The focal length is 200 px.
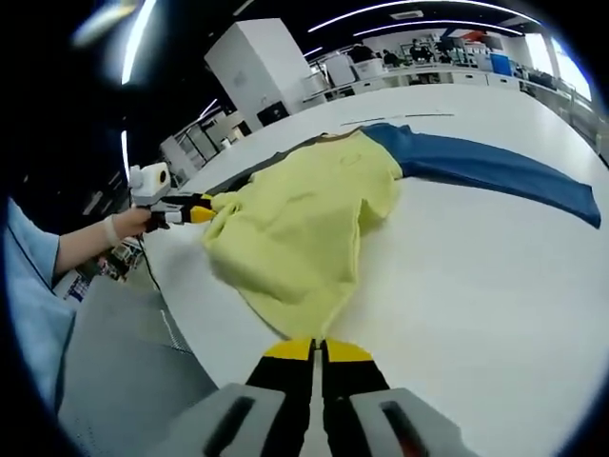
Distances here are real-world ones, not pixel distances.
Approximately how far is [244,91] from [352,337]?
342.8cm

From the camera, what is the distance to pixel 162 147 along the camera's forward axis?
4.021 meters

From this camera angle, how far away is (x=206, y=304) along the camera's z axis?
22.2 cm

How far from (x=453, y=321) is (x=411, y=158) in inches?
8.01

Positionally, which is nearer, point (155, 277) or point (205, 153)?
point (155, 277)

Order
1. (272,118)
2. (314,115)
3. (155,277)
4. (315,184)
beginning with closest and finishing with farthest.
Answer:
(315,184), (155,277), (314,115), (272,118)

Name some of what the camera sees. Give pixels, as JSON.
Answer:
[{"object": "blue sleeve", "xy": [485, 162]}]

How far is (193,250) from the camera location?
34.9cm

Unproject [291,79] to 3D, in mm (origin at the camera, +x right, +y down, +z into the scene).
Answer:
(-330, -2402, 2195)

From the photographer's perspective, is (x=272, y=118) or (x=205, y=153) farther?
(x=205, y=153)

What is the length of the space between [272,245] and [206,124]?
20.928 ft

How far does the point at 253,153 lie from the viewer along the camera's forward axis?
68.7 cm

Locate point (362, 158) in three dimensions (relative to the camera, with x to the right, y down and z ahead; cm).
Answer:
(6.8, -12.1, 26.2)

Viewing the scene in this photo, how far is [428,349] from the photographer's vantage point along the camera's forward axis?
0.095 metres

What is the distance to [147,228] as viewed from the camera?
29.9 centimetres

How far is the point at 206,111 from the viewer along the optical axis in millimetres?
4192

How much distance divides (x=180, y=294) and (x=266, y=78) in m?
2.967

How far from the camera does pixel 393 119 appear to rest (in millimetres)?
358
